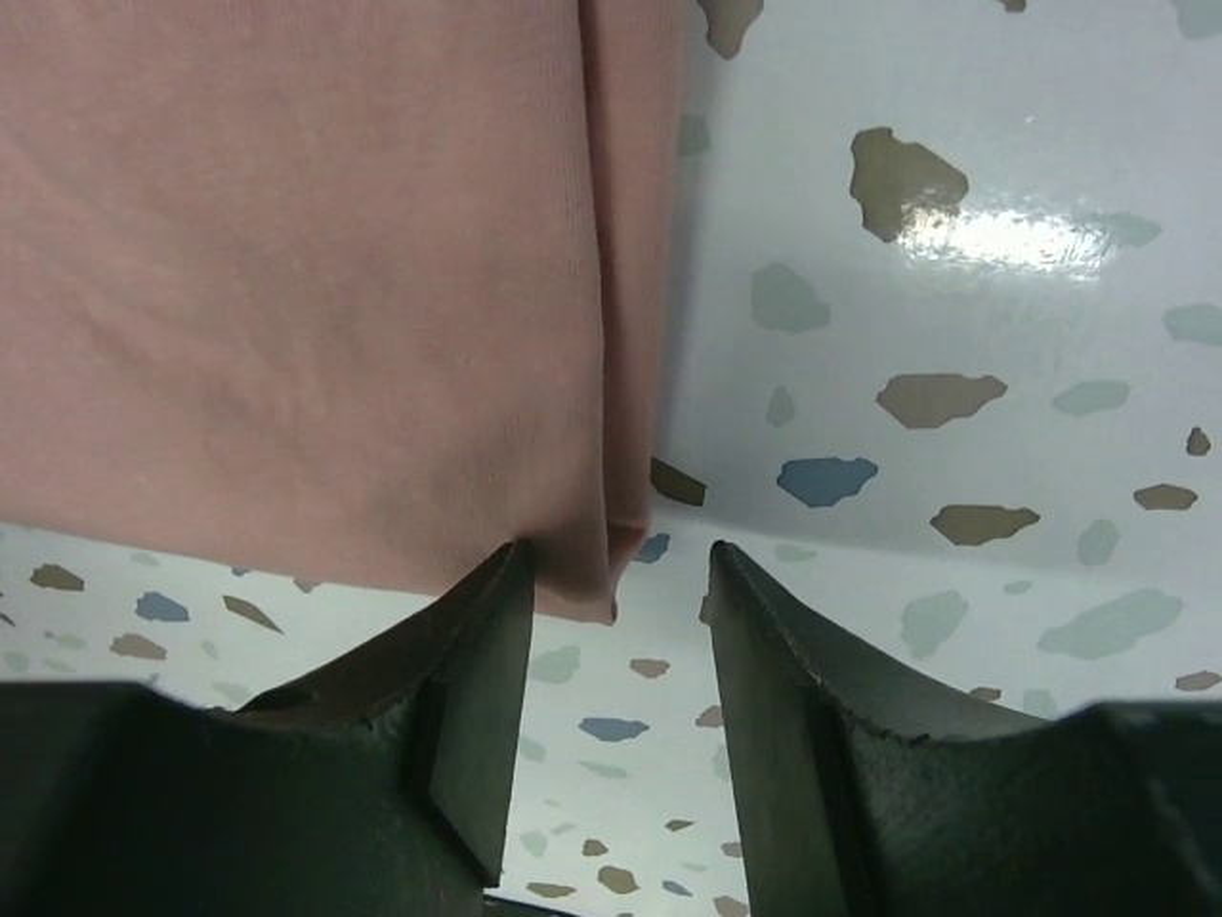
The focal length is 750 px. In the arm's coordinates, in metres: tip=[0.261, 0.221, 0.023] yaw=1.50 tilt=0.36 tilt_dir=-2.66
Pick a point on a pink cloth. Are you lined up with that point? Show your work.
Pink cloth: at (333, 253)
Where the gripper would land: (623, 546)
Error right in the picture ≈ -0.051 m
Error up in the picture ≈ 0.058 m
Picture right, in the arm's axes = (cos(yaw), sin(yaw)) = (cos(1.50), sin(1.50)) = (0.071, 0.997)
Picture up, in the arm's axes = (-sin(yaw), cos(yaw)) = (-0.997, 0.071)
Move = error right × picture right + error up × picture up = -0.051 × (0.071, 0.997) + 0.058 × (-0.997, 0.071) = (-0.061, -0.047) m
Goal = tip + move = (0.261, 0.221) + (-0.061, -0.047) = (0.200, 0.174) m
Length of the move = √((-0.061)² + (-0.047)²) = 0.077 m
Lined up (within 0.02 m)? 0.077 ≥ 0.02, so no
